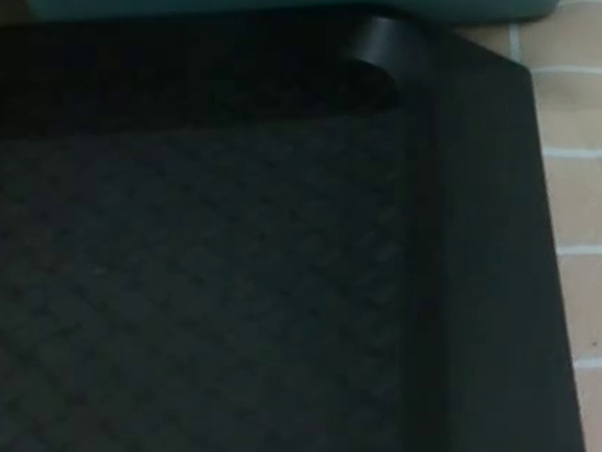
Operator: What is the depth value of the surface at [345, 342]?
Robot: Around 310 mm
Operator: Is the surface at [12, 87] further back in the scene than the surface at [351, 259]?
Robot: Yes
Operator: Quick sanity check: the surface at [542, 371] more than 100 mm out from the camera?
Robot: Yes
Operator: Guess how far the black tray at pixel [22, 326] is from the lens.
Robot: Around 330 mm
